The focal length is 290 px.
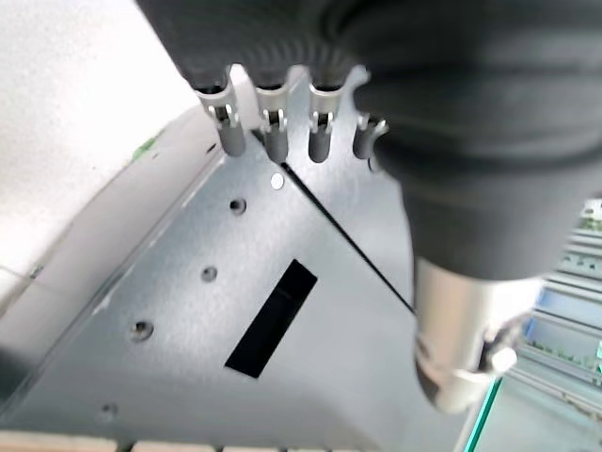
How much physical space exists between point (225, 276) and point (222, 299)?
0.050 feet

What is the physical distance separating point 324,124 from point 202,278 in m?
0.111

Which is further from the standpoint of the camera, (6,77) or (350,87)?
(6,77)

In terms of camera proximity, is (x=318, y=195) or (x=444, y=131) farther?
(x=318, y=195)

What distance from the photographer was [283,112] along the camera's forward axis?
0.143m

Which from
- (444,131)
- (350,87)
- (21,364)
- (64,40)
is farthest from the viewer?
(64,40)

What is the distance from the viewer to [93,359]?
0.147m

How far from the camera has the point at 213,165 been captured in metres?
0.174

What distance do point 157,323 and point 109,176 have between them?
0.432 meters

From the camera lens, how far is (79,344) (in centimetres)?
14.3

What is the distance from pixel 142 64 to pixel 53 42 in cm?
11.6

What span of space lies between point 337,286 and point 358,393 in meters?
0.124

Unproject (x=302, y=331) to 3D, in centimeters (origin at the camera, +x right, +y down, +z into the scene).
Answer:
(-0.3, 7.0, 23.4)

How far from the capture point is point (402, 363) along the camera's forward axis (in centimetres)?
34.1

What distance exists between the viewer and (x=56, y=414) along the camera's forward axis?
0.461 feet

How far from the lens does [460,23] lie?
0.134 ft

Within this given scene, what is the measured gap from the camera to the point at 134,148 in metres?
0.502

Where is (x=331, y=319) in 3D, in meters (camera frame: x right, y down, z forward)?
(0.021, 0.066, 0.254)

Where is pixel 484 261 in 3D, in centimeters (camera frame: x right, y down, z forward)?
(3.6, 0.4, 6.0)

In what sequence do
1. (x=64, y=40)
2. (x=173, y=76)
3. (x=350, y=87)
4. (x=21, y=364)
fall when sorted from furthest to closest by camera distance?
(x=173, y=76) → (x=64, y=40) → (x=350, y=87) → (x=21, y=364)

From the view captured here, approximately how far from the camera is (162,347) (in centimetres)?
16.7

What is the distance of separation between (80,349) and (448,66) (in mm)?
182

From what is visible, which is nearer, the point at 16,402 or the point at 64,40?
the point at 16,402
